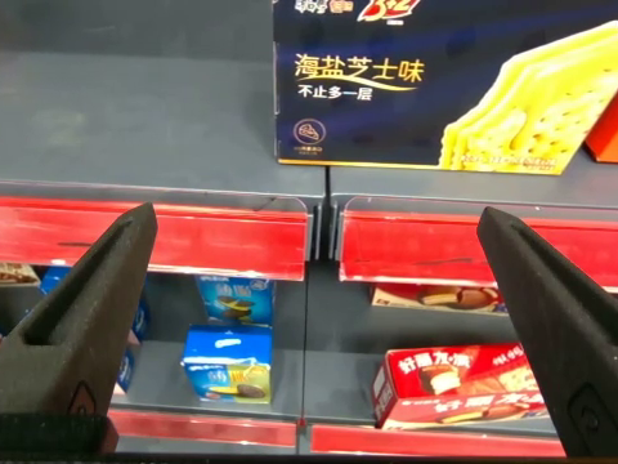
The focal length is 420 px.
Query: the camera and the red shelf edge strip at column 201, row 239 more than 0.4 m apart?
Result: nope
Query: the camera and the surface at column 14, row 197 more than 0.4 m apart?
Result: nope
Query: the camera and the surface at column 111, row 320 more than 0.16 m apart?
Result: nope
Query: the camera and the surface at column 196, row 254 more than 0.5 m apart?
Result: nope
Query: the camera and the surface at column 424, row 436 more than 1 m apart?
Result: nope
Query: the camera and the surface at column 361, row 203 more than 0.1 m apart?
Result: yep
